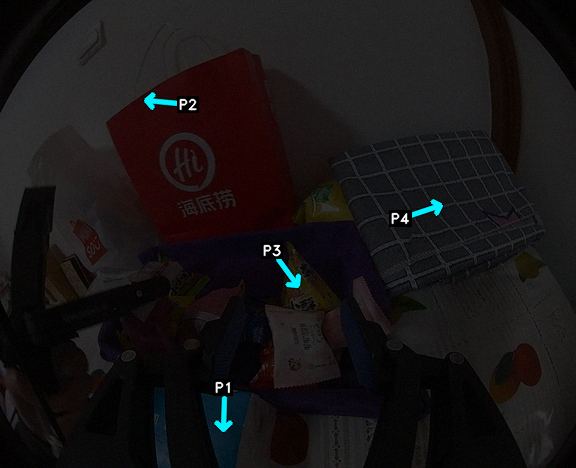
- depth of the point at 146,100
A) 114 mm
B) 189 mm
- B
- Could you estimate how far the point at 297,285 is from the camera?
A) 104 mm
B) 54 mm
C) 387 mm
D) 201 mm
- D
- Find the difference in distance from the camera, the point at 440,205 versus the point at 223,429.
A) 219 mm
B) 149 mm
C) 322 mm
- B
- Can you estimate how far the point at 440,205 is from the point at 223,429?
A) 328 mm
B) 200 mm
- A
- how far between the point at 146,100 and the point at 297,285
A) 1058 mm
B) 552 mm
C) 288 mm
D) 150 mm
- C
